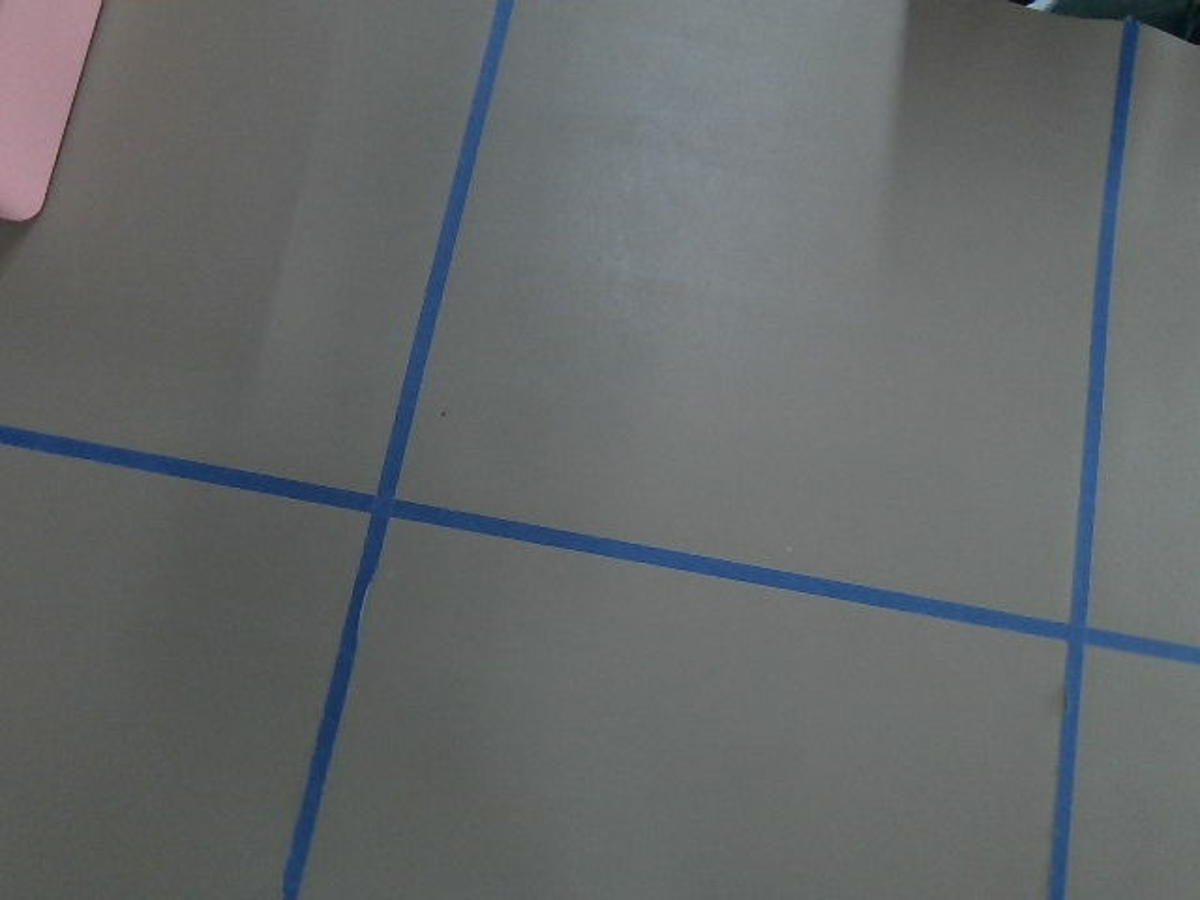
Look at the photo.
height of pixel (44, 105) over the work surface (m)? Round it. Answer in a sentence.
Its height is 0.03 metres.

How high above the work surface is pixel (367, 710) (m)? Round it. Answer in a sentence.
It's 0.00 metres up.

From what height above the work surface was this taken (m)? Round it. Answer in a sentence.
The camera is at 0.48 metres.

